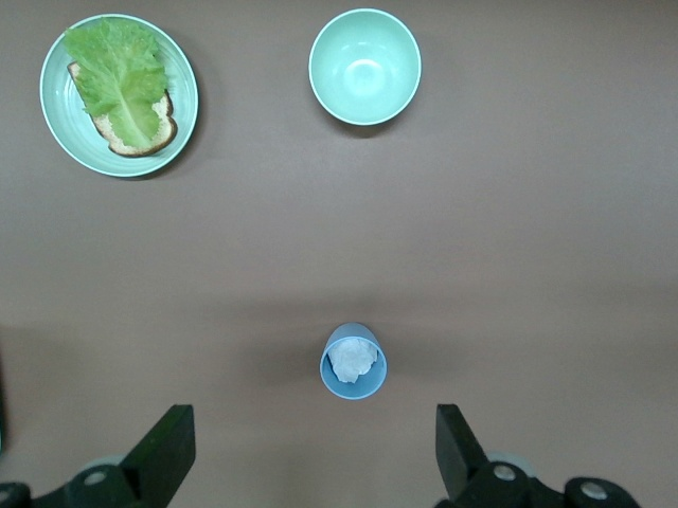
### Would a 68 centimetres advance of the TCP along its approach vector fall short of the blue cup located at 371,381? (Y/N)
N

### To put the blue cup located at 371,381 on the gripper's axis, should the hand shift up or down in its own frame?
In the tool frame, pointing straight at the blue cup located at 371,381 requires the gripper to move down.

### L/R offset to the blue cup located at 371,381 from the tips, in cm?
The left/right displacement of the blue cup located at 371,381 relative to the tool tip is 4.7 centimetres to the right.

